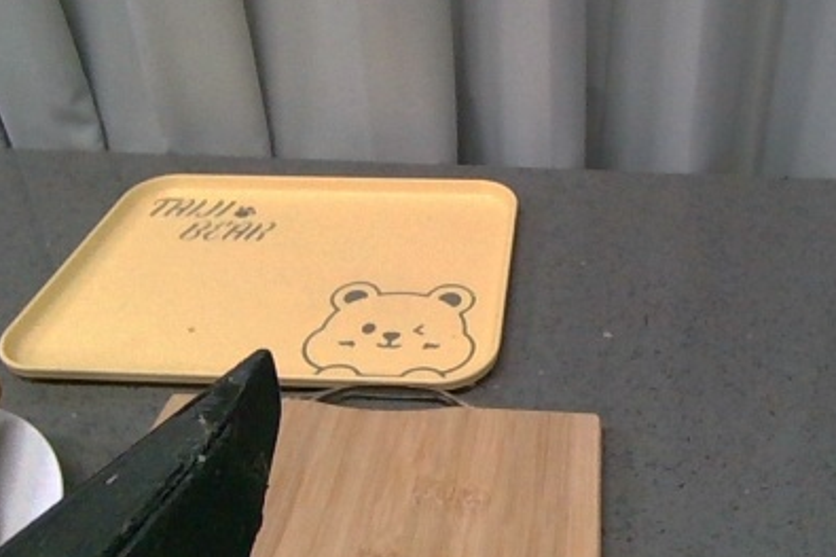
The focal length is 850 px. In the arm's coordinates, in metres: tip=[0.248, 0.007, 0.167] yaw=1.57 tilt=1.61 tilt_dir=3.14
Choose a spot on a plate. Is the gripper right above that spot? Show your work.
Plate: pixel (17, 481)
Where the gripper would land: below the image
Error right in the image ~ -0.267 m
Error up in the image ~ 0.212 m
Image right, in the arm's axes = (cos(yaw), sin(yaw)) = (cos(1.57), sin(1.57)) = (0.001, 1.000)
Image up, in the arm's axes = (-sin(yaw), cos(yaw)) = (-1.000, 0.001)
Move = error right * image right + error up * image up = -0.267 * (0.001, 1.000) + 0.212 * (-1.000, 0.001) = (-0.212, -0.267) m
Target = tip + move = (0.248, 0.007) + (-0.212, -0.267) = (0.036, -0.260) m
Length of the move = sqrt((-0.212)**2 + (-0.267)**2) = 0.341 m
Lined up (within 0.02 m)? 0.341 >= 0.02, so no
